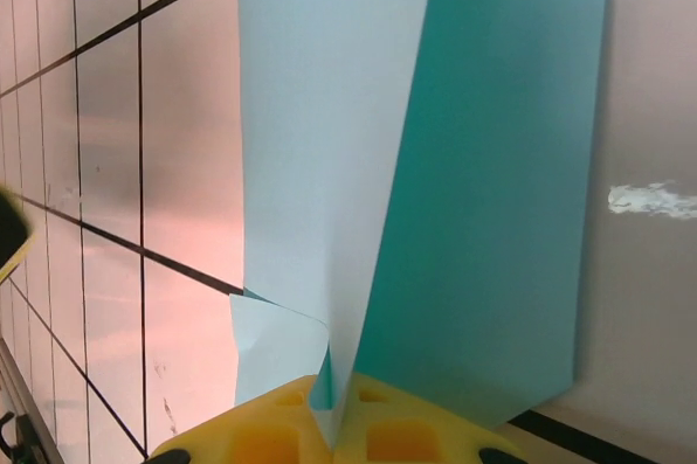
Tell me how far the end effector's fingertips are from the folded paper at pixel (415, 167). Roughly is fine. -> That's about 5 cm.
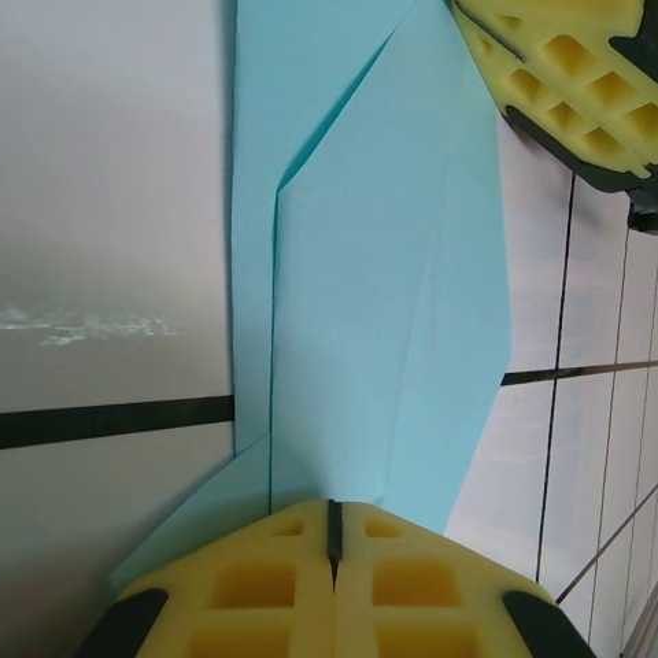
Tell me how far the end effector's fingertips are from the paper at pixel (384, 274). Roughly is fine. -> That's about 5 cm.
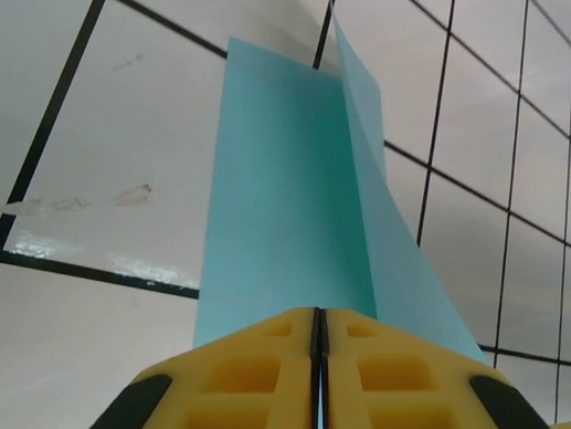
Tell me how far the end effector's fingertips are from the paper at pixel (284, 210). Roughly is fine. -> That's about 11 cm.
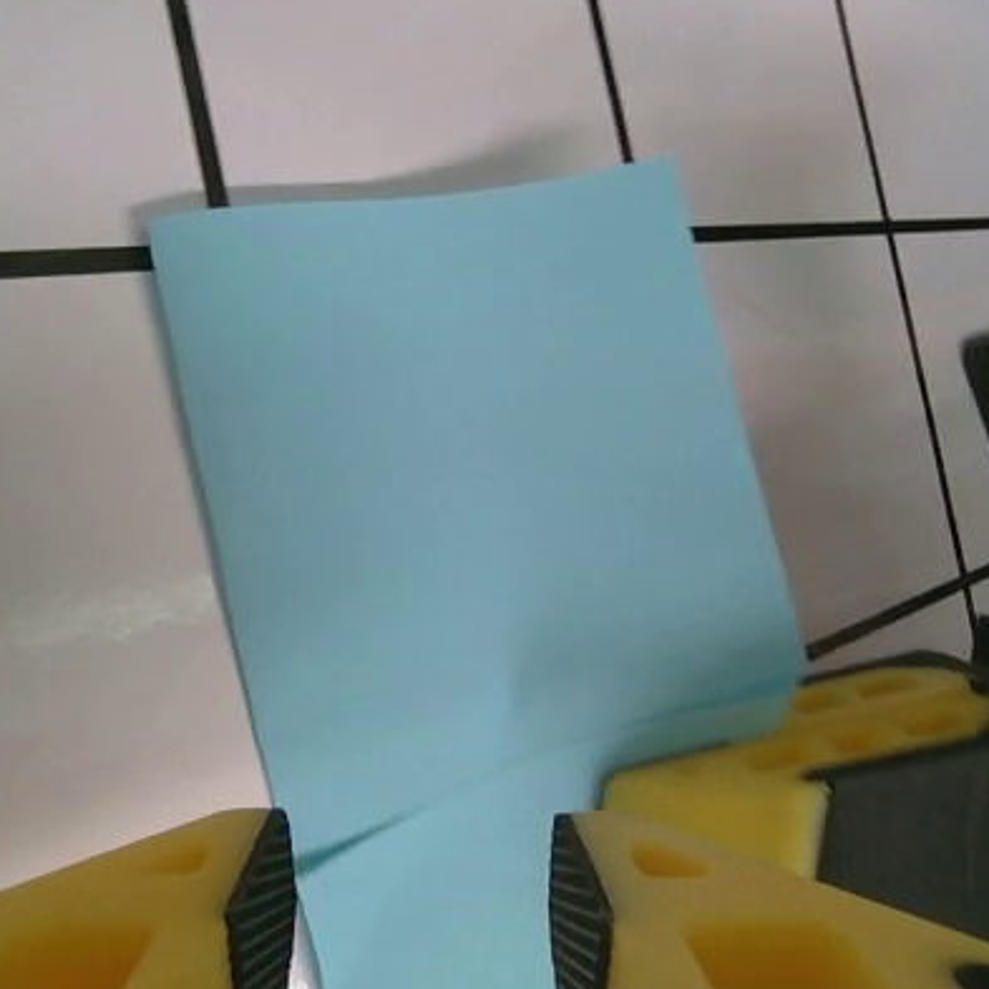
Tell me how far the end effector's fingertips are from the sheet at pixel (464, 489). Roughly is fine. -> That's about 10 cm.
